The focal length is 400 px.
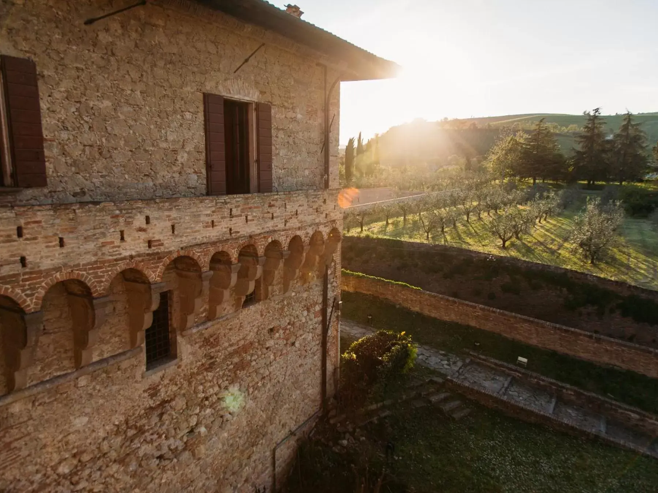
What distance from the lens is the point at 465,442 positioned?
11354mm

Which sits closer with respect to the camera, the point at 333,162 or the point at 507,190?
the point at 333,162

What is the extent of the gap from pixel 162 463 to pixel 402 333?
9.93 metres

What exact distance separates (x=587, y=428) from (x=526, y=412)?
5.69 ft

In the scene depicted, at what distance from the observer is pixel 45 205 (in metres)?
4.33

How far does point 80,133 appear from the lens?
209 inches

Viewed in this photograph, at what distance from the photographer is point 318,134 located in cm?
953

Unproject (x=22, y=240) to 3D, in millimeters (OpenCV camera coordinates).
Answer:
(-3265, -62, 4187)

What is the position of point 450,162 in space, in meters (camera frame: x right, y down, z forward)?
(24.41, -16.96, 80.31)

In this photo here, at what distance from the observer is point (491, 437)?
38.6 feet

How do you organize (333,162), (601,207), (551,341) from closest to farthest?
(333,162)
(551,341)
(601,207)

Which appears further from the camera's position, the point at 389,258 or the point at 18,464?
the point at 389,258

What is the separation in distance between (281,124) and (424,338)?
12.2m

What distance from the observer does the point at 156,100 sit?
616cm

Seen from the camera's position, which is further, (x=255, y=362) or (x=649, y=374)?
(x=649, y=374)

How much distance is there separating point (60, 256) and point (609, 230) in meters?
24.5

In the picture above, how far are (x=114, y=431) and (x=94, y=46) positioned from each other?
18.0 feet

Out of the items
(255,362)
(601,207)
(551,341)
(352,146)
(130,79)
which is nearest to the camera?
(130,79)

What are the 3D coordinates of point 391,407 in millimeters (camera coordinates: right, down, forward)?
(1917, 4931, 12201)

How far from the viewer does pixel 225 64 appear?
280 inches

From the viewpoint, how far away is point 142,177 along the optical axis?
6103mm

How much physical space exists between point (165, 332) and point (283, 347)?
3.12 metres

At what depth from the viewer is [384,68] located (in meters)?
10.0
